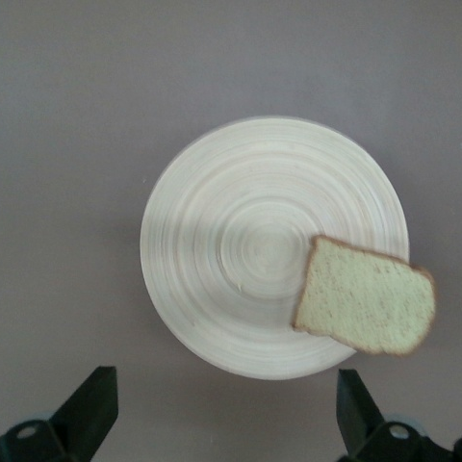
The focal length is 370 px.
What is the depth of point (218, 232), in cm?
44.1
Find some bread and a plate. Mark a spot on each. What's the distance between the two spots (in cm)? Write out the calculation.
Bread: at (365, 308), depth ≈ 40.8 cm
Plate: at (231, 242), depth ≈ 44.4 cm
Gap in the image plane ≈ 16.5 cm
Depth gap = 44.4 − 40.8 = 3.6 cm
Distance = √(gap in the image plane² + depth gap²) = √(16.5² + 3.6²) = 16.9 cm
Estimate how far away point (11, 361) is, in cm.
49.3
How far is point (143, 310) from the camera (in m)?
0.47
